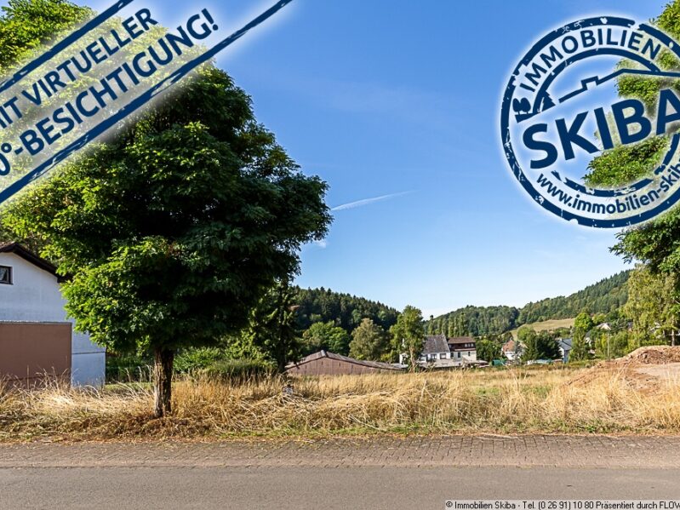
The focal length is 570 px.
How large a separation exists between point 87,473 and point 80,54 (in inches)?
237

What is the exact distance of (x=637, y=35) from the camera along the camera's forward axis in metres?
11.0

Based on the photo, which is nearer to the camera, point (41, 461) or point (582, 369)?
point (41, 461)

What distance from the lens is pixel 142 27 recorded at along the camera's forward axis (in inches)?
345

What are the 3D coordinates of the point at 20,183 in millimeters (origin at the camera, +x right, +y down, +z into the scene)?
(-4976, -1115, 8925)

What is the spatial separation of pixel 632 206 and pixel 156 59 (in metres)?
9.56

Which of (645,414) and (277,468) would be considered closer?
(277,468)

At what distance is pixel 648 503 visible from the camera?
208 inches

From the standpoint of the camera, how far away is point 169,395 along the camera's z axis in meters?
10.0

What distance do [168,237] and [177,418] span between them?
299 centimetres

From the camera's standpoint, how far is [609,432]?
8.39 metres

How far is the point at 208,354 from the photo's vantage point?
96.4ft

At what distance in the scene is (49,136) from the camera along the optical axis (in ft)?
29.0

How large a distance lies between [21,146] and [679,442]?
1050 centimetres

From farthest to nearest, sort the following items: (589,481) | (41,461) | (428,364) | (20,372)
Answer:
(20,372) > (428,364) > (41,461) > (589,481)

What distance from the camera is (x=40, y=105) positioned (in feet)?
28.5

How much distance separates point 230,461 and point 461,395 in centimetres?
434

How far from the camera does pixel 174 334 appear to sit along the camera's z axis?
9248mm

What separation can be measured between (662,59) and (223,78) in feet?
29.3

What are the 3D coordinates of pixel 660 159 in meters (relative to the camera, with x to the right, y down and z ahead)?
(6.41, -1.91, 11.43)

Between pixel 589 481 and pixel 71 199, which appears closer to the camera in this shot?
pixel 589 481

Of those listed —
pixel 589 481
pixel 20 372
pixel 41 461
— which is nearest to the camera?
pixel 589 481

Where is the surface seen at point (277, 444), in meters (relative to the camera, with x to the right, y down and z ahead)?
(-0.90, 2.74, 8.28)
